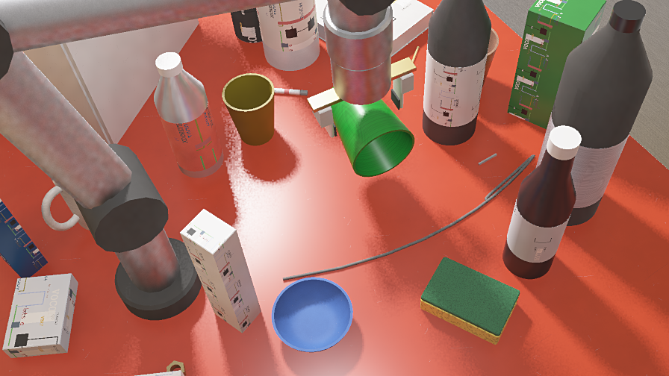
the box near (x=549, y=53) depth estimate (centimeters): 90.0
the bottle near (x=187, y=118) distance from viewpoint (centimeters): 88.8
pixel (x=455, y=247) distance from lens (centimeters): 89.4
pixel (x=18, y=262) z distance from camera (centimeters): 87.2
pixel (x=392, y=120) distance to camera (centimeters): 84.1
